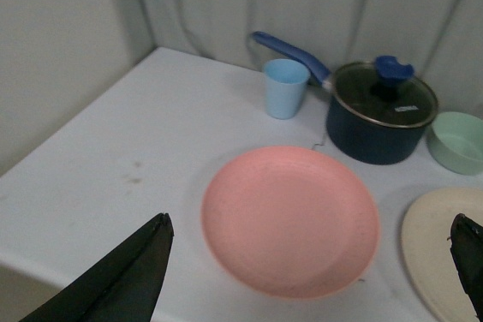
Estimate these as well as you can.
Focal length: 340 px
Input: gripper pushed 65 centimeters where it points... still short of the pink plate at <289, 219>?
Output: Nope
